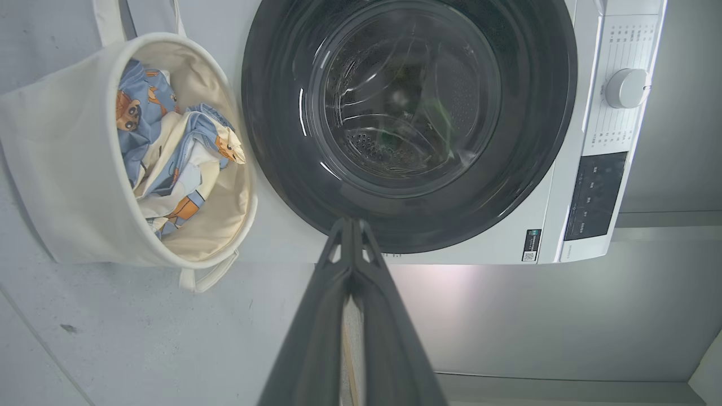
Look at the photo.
### If I'm looking through this camera, how far away is pixel (387, 32) in cm?
42.9 cm

### Could you figure out which of pixel (139, 176) and pixel (604, 174) is farther away?
pixel (604, 174)

### Based on this photo, what's the distance between pixel (379, 65) and pixel (604, 174) in cm?
43.5 cm

